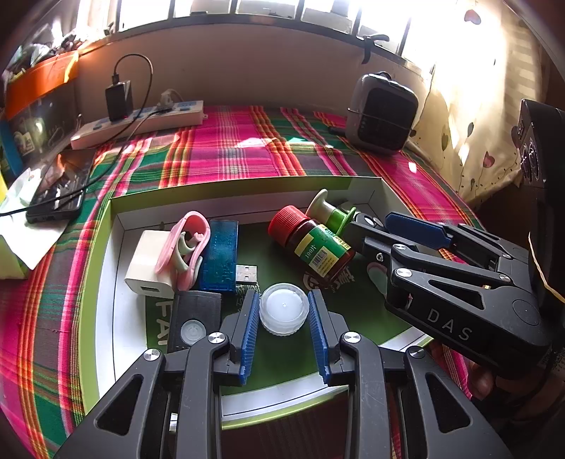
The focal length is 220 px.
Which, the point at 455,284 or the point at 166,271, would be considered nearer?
the point at 455,284

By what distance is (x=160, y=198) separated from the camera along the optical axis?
14.0 centimetres

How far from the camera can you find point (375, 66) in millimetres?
371

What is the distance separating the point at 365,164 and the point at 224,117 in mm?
251

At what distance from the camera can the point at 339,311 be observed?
0.137 meters

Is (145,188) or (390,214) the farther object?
(145,188)

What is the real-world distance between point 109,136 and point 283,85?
370mm

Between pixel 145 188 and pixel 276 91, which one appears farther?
pixel 276 91

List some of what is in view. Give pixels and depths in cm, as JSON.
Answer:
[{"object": "white charger cube", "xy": [148, 263], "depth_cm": 11.2}, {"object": "white lid", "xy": [284, 313], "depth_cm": 11.2}, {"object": "pink clip", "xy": [187, 244], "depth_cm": 12.6}, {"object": "red cap", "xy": [288, 224], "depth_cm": 14.2}, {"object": "open box", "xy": [226, 189], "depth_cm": 15.4}, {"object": "blue USB stick", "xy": [221, 256], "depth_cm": 13.1}]

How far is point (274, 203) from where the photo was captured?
0.175 meters

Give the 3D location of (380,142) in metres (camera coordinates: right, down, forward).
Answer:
(0.167, -0.164, 0.315)

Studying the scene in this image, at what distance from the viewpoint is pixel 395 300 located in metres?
0.079

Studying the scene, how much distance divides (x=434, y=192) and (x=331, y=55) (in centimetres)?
37.3

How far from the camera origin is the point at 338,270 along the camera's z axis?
13.3 cm

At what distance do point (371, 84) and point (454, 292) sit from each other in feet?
1.070

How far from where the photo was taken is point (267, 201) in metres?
0.172

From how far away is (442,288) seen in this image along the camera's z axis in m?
0.068

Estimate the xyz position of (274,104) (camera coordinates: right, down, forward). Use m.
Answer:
(-0.017, -0.308, 0.427)
